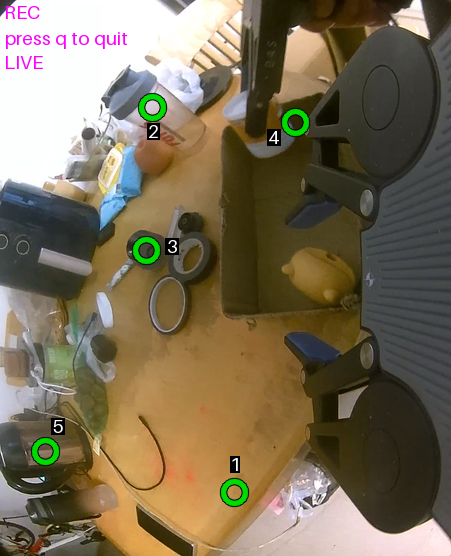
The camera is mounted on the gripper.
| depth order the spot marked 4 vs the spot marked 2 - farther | spot marked 2 |
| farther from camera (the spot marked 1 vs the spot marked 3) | spot marked 3 |
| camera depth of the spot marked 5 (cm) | 39.2 |
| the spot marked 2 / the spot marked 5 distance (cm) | 74.8 |
